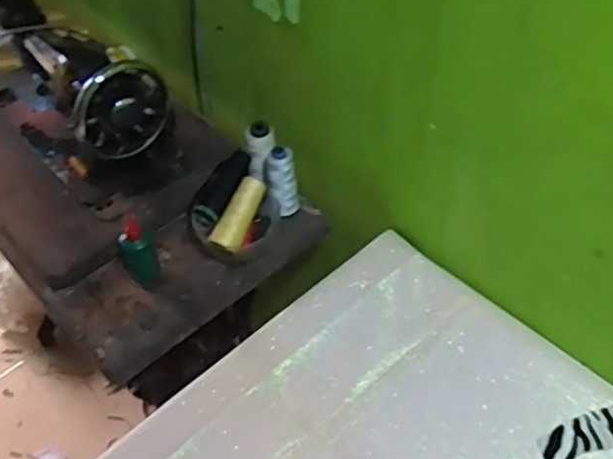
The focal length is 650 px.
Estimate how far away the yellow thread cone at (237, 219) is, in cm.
89.5
